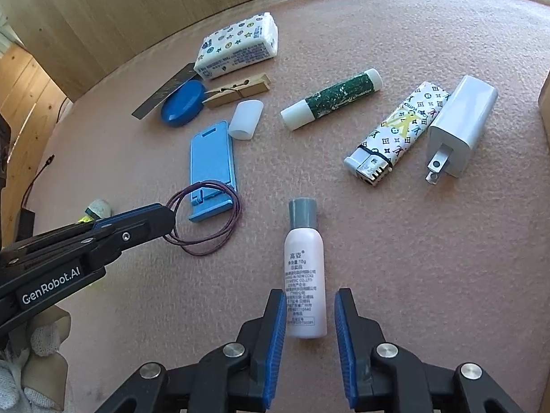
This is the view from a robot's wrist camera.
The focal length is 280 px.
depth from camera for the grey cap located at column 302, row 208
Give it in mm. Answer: 147 millimetres.
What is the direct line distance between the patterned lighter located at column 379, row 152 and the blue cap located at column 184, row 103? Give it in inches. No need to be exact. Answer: 7 inches.
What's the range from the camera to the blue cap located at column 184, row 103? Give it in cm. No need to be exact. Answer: 21 centimetres.
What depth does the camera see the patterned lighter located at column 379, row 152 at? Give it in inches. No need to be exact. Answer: 6 inches.
